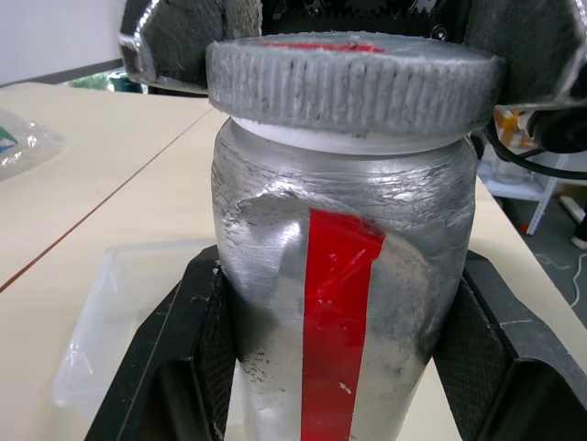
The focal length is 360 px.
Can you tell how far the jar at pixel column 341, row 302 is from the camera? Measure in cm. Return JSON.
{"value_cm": 6.2}
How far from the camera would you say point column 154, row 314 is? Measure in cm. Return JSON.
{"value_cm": 6.6}
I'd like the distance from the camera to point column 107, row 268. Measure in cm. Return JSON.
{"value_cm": 20.4}
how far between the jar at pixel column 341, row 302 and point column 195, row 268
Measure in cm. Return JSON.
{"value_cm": 3.2}
